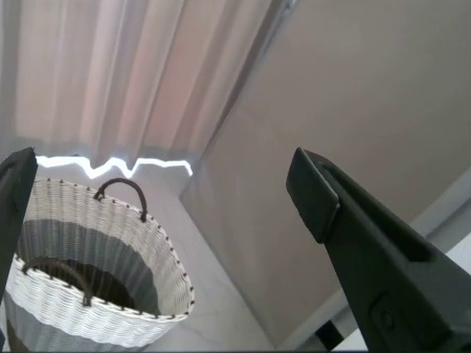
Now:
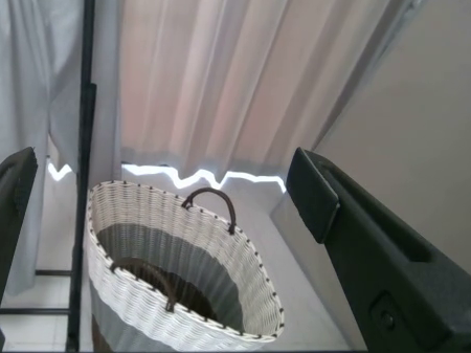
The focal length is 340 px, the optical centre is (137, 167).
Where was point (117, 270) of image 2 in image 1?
[30, 271]
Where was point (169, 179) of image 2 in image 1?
[80, 169]
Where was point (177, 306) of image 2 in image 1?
[94, 299]
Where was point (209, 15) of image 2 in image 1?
[113, 3]
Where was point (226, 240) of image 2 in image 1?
[139, 227]
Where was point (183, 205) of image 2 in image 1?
[95, 197]
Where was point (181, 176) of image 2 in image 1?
[93, 165]
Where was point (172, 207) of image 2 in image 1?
[84, 200]
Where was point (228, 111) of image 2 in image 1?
[136, 100]
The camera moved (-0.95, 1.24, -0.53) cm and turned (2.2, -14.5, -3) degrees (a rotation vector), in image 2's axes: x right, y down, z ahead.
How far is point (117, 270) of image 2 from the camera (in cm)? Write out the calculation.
Match in image 1: (30, 271)
Lens distortion: small
With the camera's turn undone = (30, 271) rotated by (-2.2, 14.5, 3) degrees = (113, 277)
Parallax in y = 277 − 270 = 7 px, too small to triangulate
Depth ≈ 67.3 cm
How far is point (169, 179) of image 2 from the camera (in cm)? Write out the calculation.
Match in image 1: (80, 169)
Lens distortion: small
With the camera's turn undone = (80, 169) rotated by (-2.2, 14.5, 3) degrees = (166, 181)
Parallax in x = 166 − 169 = -3 px, too small to triangulate
Depth ≈ 172.6 cm
